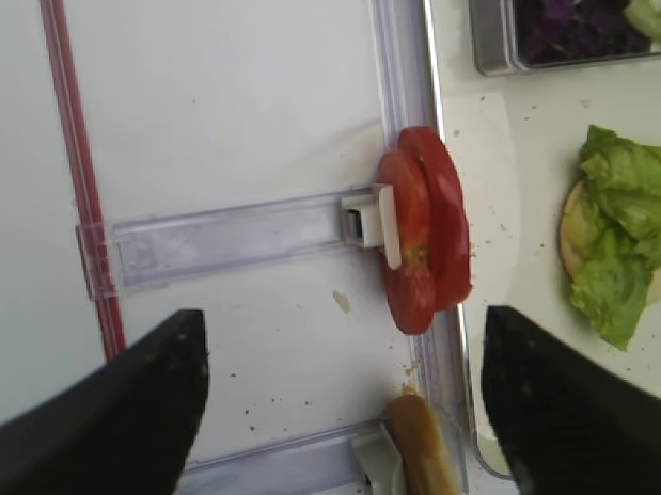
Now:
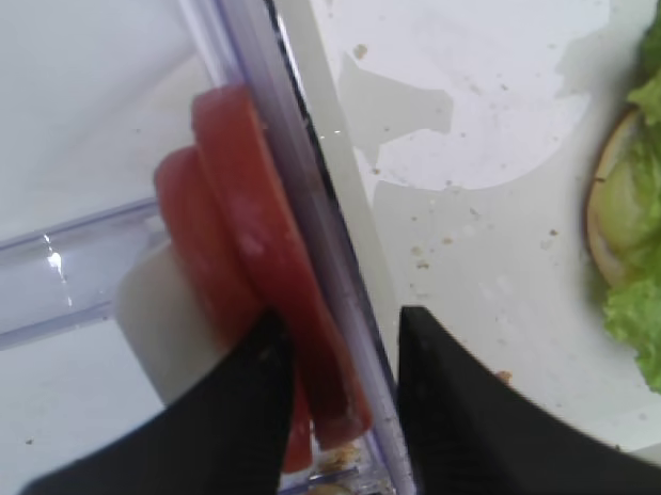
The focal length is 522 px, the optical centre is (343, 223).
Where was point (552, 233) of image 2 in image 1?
[541, 245]
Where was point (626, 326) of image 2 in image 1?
[584, 298]
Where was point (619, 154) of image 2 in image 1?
[575, 199]
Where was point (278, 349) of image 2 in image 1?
on the gripper
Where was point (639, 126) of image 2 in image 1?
[584, 185]
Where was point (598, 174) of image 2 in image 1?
[565, 211]
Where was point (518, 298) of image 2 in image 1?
[523, 285]
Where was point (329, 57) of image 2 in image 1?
[442, 133]
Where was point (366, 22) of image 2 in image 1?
[461, 120]
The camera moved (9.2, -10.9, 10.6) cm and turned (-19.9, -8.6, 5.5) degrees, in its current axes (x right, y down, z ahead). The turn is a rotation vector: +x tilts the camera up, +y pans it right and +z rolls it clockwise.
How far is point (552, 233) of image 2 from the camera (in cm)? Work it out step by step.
Same point in image 1: (541, 245)
Lens distortion: small
Without the rotation = (541, 245) rotated by (19.9, 8.6, -5.5) degrees = (644, 26)
Parallax in y = 26 - 233 = -207 px
Pixels from centre = 26 - 223 = -197 px
Depth = (focal length · move down - pixels from centre · move ahead) / parallax = (522 · (-10.9) - (-197) · 10.6) / (-207) = (-5689.8 - (-2088.2)) / (-207) = -3601.6 / (-207) = 17.4 cm
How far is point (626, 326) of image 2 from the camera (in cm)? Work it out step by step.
Same point in image 1: (584, 298)
Lens distortion: small
Without the rotation = (584, 298) rotated by (19.9, 8.6, -5.5) degrees = (691, 83)
Parallax in y = 83 - 326 = -243 px
Pixels from centre = 83 - 223 = -140 px
Depth = (focal length · move down - pixels from centre · move ahead) / parallax = (522 · (-10.9) - (-140) · 10.6) / (-243) = (-5689.8 - (-1484)) / (-243) = -4205.8 / (-243) = 17.3 cm
